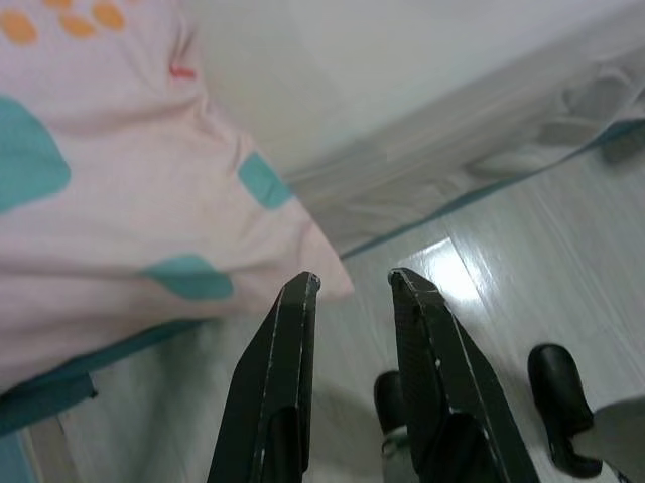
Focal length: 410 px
**closest to cam between pixel [101, 26] and pixel [595, 158]? Use a full sentence.**
Of the two, pixel [101, 26] and pixel [595, 158], the one nearest the camera is pixel [101, 26].

**Please compute the straight-line distance between pixel [103, 284] and pixel [595, 158]. In mm, please. Use a full sentence.**
The 3D distance between pixel [103, 284] and pixel [595, 158] comes to 765 millimetres.

**Which one is less deep in the scene, pixel [489, 76] or pixel [611, 236]? Use a full sentence.**
For pixel [489, 76] versus pixel [611, 236], closer to the camera is pixel [489, 76].

**How far away does pixel [103, 284] sit from the point where this was shot, in mm? Use a full sentence.**
The depth at pixel [103, 284] is 186 millimetres.

**Give the depth of pixel [242, 385] relative to the camera. In mm, please. Use a full sentence.**
The distance from the camera to pixel [242, 385] comes out to 71 millimetres.

**I need the actual distance from pixel [611, 236] to pixel [101, 26], not the on-screen one. In mm, please. Use a full sentence.**
Taking depth into account, pixel [611, 236] and pixel [101, 26] are 751 millimetres apart.

**Is the gap between the camera and pixel [175, 125] smaller than 300 millimetres? Return a boolean.**
true

